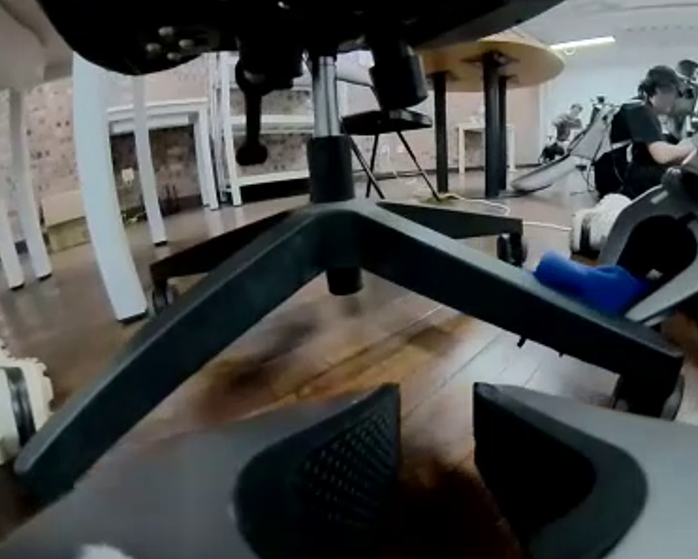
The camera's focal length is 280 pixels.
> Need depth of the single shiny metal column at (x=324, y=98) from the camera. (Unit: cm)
27.5 centimeters
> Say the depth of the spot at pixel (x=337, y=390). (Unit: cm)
28.4 centimeters
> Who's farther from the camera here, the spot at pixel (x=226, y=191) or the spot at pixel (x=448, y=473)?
the spot at pixel (x=226, y=191)
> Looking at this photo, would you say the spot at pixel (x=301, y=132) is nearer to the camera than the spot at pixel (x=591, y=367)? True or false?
false
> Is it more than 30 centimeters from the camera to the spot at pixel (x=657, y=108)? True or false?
true
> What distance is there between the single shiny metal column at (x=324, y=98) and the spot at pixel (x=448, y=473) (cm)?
36.1 centimeters
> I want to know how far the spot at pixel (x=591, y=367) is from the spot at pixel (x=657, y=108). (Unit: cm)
176.7 centimeters
